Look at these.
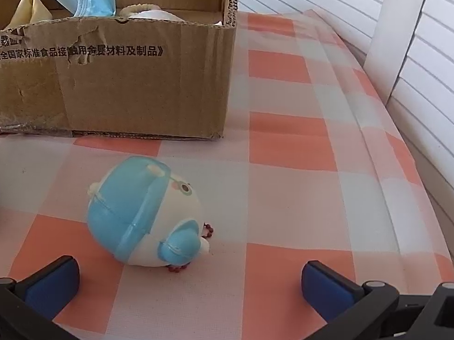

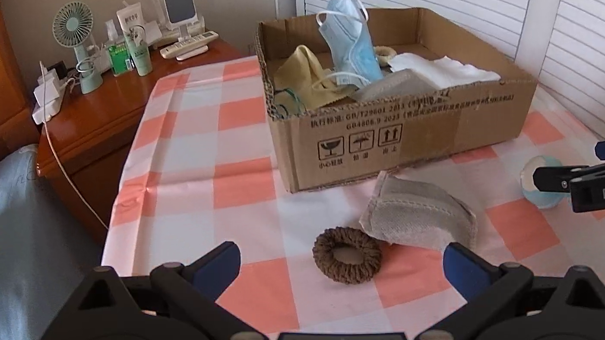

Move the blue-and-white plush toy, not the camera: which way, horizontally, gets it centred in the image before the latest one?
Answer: right
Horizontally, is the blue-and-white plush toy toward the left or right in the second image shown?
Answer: right
